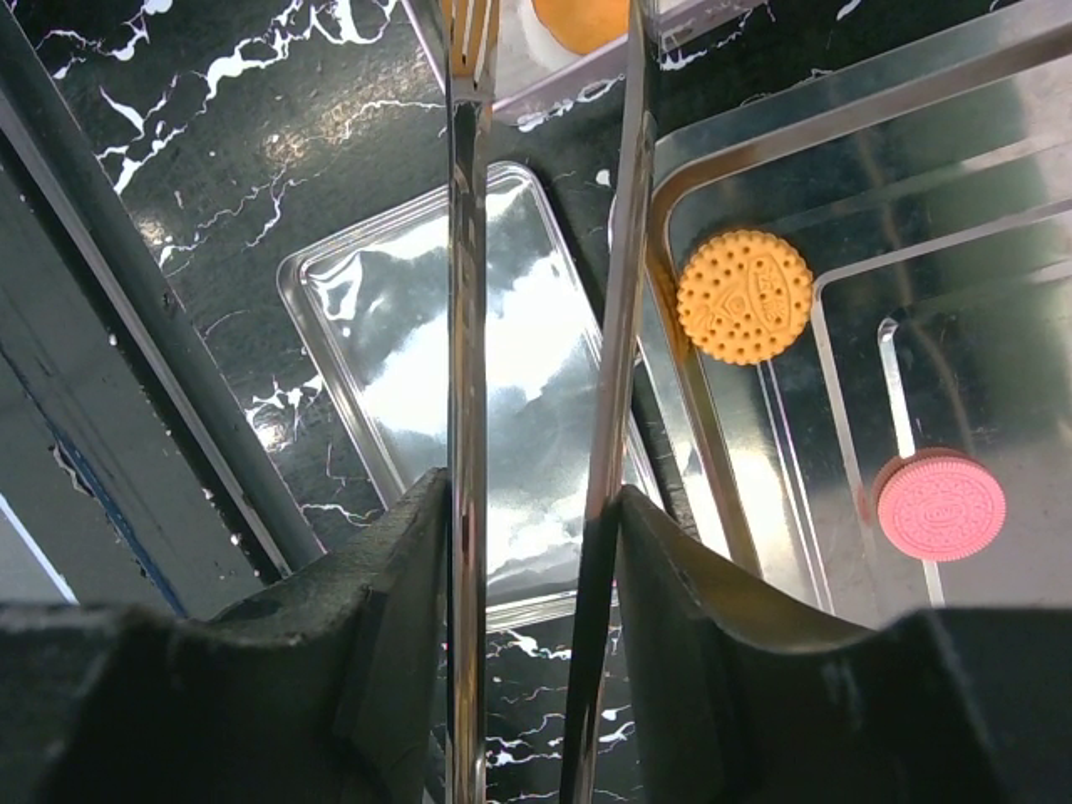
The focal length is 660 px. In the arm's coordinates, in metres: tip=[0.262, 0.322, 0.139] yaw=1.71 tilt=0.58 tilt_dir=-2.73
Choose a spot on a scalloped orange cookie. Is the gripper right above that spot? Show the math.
Scalloped orange cookie: pixel (746, 280)
Where the gripper would land: (592, 362)
Offset right in the picture ≈ 0.056 m
Offset up in the picture ≈ 0.035 m
Picture right, in the arm's axes = (cos(yaw), sin(yaw)) = (cos(1.71), sin(1.71)) = (-0.139, 0.990)
Picture up, in the arm's axes = (-sin(yaw), cos(yaw)) = (-0.990, -0.139)
Move = offset right * picture right + offset up * picture up = 0.056 * (-0.139, 0.990) + 0.035 * (-0.990, -0.139) = (-0.042, 0.051) m
New position = tip + move = (0.262, 0.322) + (-0.042, 0.051) = (0.220, 0.373) m
Length of the move = sqrt((-0.042)^2 + 0.051^2) = 0.066 m
Lined up (within 0.02 m)? 0.066 >= 0.02, so no
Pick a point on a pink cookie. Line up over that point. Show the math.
Pink cookie: pixel (940, 503)
Where the gripper would land: (592, 362)
Offset right in the picture ≈ 0.138 m
Offset up in the picture ≈ -0.050 m
Picture right, in the arm's axes = (cos(yaw), sin(yaw)) = (cos(1.71), sin(1.71)) = (-0.139, 0.990)
Picture up, in the arm's axes = (-sin(yaw), cos(yaw)) = (-0.990, -0.139)
Move = offset right * picture right + offset up * picture up = 0.138 * (-0.139, 0.990) + (-0.050) * (-0.990, -0.139) = (0.030, 0.144) m
New position = tip + move = (0.262, 0.322) + (0.030, 0.144) = (0.292, 0.466) m
Length of the move = sqrt(0.030^2 + 0.144^2) = 0.147 m
Lined up to begin with (within 0.02 m)? 0.147 >= 0.02, so no
